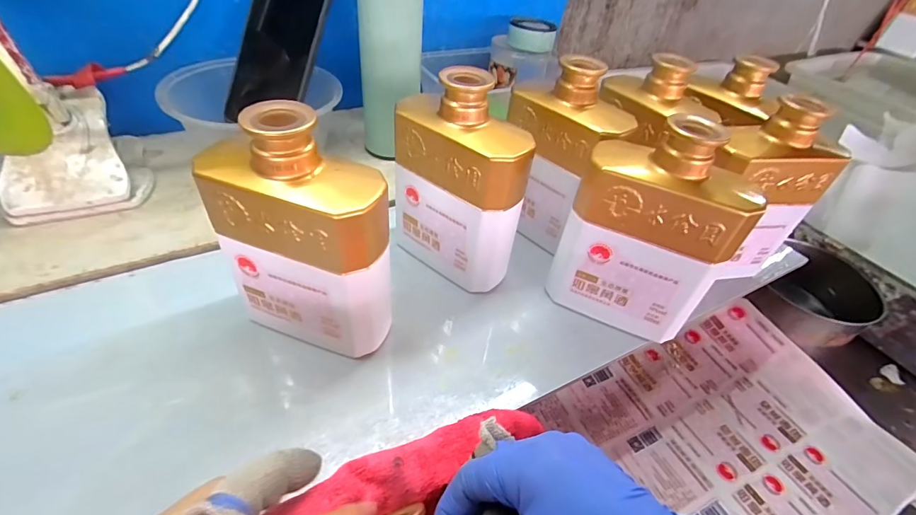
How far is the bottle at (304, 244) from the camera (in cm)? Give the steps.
Edge pixels: (259, 102), (363, 357)
Physical span ≈ 17.5 cm
Apparent span = √((363 - 259)² + (357 - 102)²) = 275 px
Focal length ≈ 420 px
Depth = focal length × physical span / apparent span = 420 × 17.5 / 275 = 26.7 cm
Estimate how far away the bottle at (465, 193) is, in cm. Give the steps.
Edge pixels: (465, 65), (465, 289)
Physical span ≈ 17.8 cm
Apparent span = 289 - 65 = 224 px
Depth = focal length × physical span / apparent span = 420 × 17.8 / 224 = 33.4 cm
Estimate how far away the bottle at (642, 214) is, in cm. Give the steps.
Edge pixels: (703, 118), (621, 331)
Physical span ≈ 16.8 cm
Apparent span = √((703 - 621)² + (331 - 118)²) = 228 px
Depth = focal length × physical span / apparent span = 420 × 16.8 / 228 = 30.9 cm
